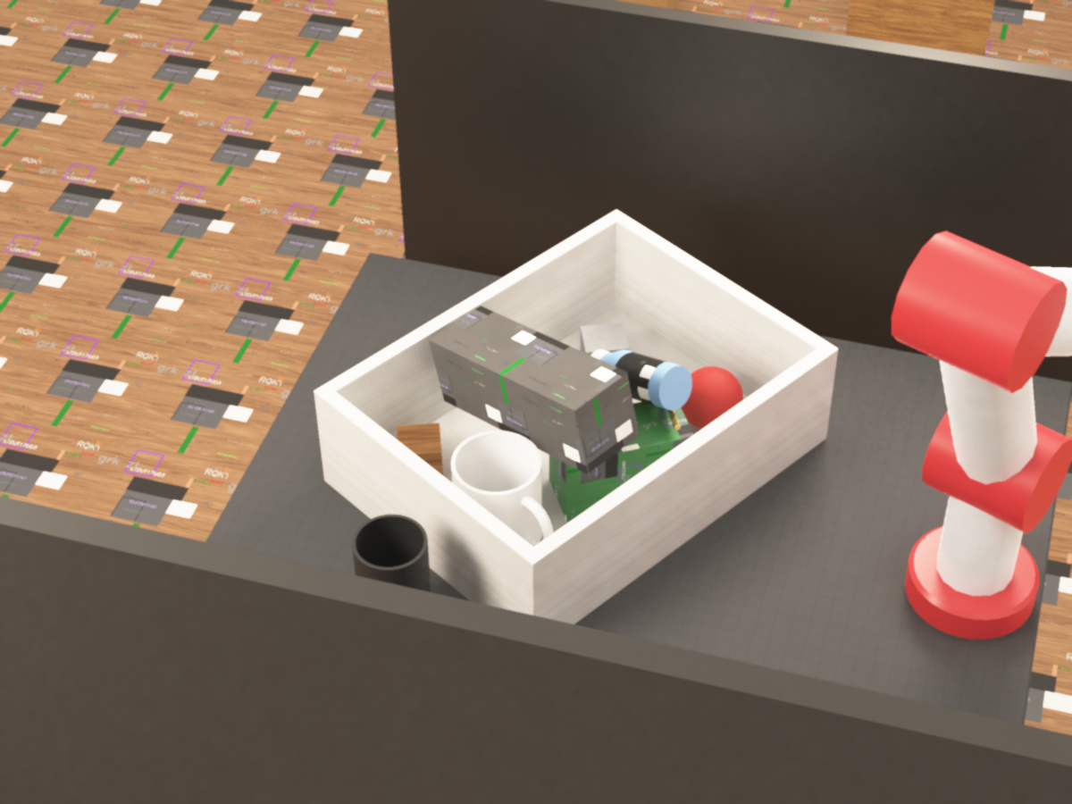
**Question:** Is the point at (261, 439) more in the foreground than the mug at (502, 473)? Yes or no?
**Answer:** No

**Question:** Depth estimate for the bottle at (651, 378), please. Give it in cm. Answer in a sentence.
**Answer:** From where the picture was taken, the bottle at (651, 378) is about 181 centimetres away.

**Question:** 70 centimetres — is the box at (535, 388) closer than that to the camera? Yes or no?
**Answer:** No

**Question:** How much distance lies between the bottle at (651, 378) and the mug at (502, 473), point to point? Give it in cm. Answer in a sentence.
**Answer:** The distance of the bottle at (651, 378) from the mug at (502, 473) is about 17 centimetres.

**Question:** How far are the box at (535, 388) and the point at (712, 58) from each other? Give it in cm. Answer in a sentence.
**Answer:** Measured in 3D, the distance from the box at (535, 388) to the point at (712, 58) is 47 centimetres.

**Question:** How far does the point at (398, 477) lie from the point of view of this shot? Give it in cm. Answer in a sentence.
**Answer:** From the lens, the point at (398, 477) is about 177 centimetres away.

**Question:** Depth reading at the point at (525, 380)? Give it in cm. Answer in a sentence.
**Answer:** The distance from the camera to the point at (525, 380) is 177 centimetres.

